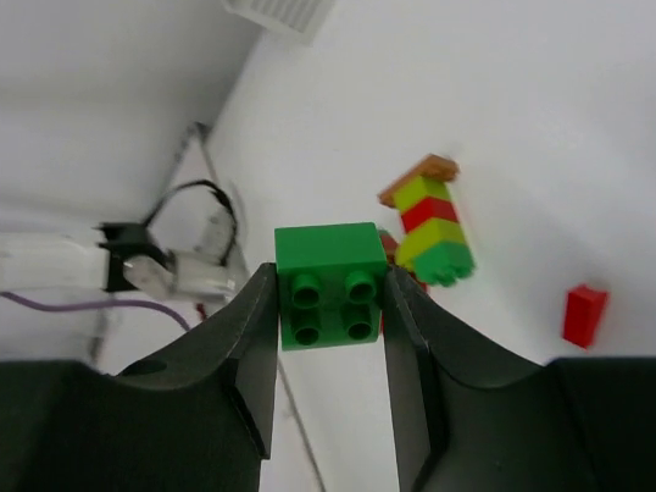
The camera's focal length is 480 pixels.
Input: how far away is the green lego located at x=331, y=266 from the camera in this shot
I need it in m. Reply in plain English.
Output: The green lego located at x=331, y=266 is at a depth of 0.14 metres.
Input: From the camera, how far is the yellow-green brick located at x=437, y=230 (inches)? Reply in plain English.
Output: The yellow-green brick located at x=437, y=230 appears at a camera distance of 14 inches.
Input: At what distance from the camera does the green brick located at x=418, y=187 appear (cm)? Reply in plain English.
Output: The camera is separated from the green brick located at x=418, y=187 by 37 centimetres.
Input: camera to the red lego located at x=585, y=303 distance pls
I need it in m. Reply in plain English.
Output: From where the picture was taken, the red lego located at x=585, y=303 is about 0.27 metres away.
